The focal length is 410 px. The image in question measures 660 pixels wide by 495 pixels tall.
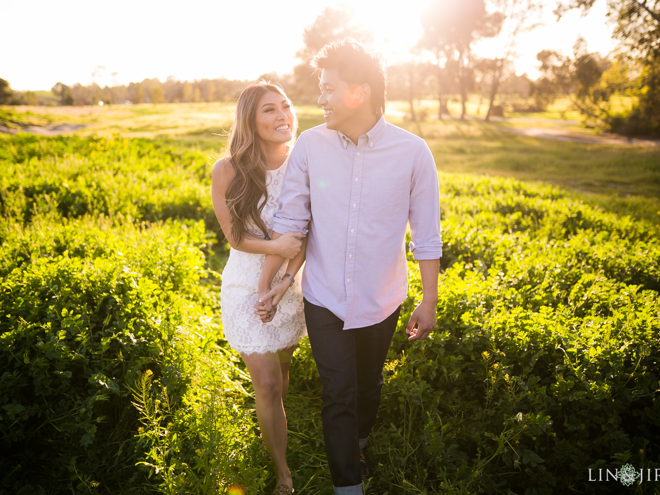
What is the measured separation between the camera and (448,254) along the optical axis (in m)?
5.63

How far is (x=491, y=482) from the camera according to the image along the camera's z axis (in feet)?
8.60

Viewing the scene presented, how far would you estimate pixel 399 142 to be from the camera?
232 cm

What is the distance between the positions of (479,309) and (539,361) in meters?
0.61

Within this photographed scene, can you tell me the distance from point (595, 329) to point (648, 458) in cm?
90

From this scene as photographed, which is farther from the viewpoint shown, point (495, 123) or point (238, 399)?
point (495, 123)

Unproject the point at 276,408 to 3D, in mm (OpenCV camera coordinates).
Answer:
(-340, 1014, 2568)

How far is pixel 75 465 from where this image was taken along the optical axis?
2801 mm

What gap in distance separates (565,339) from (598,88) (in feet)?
122

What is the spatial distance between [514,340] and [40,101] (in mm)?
85940

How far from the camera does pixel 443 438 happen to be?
284 cm

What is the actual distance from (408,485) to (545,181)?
45.2 ft

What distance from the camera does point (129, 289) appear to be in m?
3.66

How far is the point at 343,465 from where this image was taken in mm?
2216

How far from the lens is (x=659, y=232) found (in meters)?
6.79

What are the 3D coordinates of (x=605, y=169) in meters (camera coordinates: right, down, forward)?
(10.18, -2.87, 15.23)

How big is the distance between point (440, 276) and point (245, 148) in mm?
2610

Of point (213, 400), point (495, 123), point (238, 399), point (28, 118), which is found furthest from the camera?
point (495, 123)

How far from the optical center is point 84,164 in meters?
9.78

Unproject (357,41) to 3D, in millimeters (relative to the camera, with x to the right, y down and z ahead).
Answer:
(158, -1178, 2340)

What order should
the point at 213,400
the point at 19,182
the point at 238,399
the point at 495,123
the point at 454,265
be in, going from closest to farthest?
the point at 213,400 < the point at 238,399 < the point at 454,265 < the point at 19,182 < the point at 495,123

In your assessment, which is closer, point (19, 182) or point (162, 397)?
point (162, 397)

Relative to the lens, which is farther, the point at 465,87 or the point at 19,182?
the point at 465,87
